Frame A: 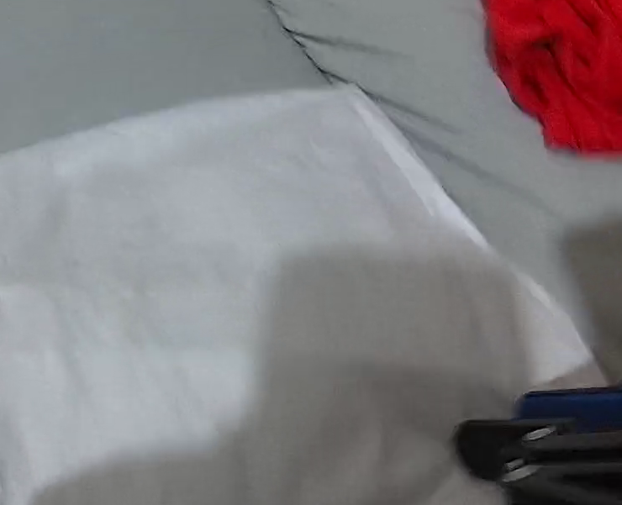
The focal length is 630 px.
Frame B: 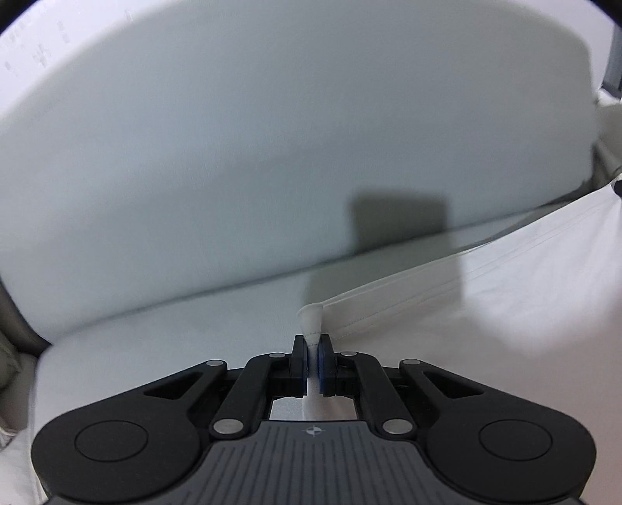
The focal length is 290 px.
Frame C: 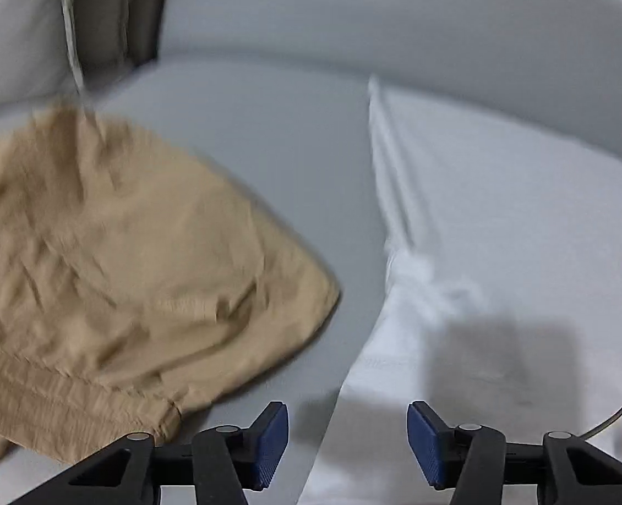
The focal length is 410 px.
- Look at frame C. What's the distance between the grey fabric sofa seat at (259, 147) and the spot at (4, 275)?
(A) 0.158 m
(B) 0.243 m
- B
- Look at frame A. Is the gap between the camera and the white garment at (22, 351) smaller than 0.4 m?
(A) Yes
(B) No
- A
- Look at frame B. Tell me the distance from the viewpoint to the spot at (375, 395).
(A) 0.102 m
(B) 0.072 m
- B
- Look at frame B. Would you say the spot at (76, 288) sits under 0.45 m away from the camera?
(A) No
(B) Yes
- B
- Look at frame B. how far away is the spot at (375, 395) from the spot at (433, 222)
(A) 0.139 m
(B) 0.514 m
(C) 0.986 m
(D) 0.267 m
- D
